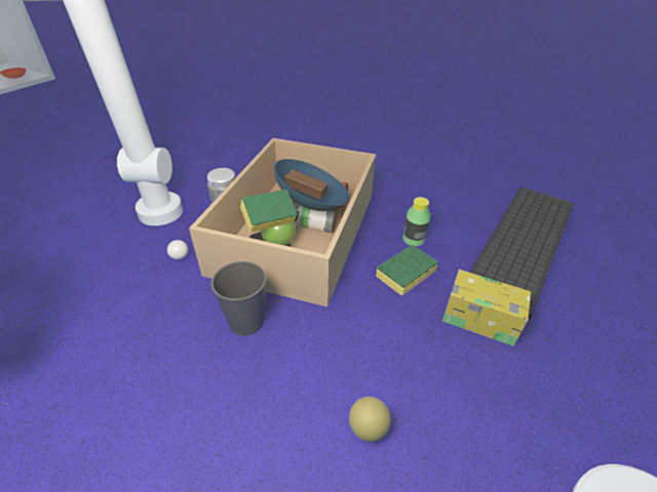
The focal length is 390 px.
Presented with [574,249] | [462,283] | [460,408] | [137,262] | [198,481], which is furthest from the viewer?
[574,249]

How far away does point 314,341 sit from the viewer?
668 millimetres

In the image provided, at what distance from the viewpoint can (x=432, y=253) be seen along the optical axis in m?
0.843

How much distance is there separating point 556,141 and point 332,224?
2.885ft

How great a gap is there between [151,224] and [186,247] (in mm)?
151

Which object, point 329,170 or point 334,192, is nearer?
point 334,192

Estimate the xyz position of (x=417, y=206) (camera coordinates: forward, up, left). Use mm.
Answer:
(808, 81, -182)

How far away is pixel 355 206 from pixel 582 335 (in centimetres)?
46.9

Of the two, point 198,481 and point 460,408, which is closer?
point 198,481

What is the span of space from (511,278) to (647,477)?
35.6cm

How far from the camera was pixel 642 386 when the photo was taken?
0.615m

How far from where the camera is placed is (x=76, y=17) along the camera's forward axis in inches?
24.37

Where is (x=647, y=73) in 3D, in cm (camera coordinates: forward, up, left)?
(181.8, 79.9, -147.2)

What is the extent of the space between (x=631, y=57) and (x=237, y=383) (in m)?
2.483

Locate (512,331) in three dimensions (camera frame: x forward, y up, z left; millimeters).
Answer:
(649, -141, -304)

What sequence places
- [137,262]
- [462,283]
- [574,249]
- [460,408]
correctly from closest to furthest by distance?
[460,408] → [462,283] → [137,262] → [574,249]

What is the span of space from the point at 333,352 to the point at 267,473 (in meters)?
0.204

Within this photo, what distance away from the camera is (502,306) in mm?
640

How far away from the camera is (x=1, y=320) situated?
2.262 ft

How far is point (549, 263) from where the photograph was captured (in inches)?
31.69

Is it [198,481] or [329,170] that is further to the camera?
[329,170]

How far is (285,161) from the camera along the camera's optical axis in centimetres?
88.2

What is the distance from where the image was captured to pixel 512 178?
1.083 metres
